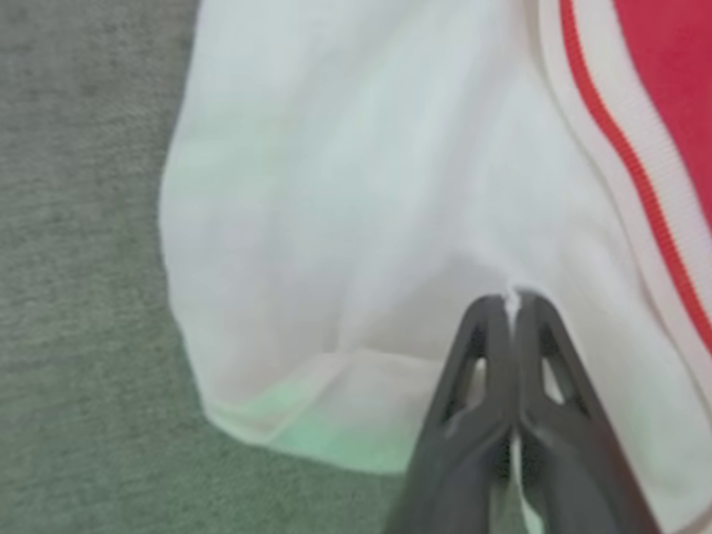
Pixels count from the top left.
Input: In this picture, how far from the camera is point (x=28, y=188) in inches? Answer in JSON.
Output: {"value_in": 4.5}
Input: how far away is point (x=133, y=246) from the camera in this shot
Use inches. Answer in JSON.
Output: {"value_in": 4.6}
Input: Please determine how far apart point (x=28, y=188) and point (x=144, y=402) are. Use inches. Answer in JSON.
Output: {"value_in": 1.5}
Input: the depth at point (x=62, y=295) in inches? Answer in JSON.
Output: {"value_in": 4.6}
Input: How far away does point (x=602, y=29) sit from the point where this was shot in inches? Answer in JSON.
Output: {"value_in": 4.2}
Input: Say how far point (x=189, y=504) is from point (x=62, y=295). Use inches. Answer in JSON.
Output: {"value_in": 1.5}
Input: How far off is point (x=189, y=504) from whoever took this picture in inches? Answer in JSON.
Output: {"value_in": 4.8}
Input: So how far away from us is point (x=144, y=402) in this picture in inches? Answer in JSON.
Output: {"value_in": 4.7}
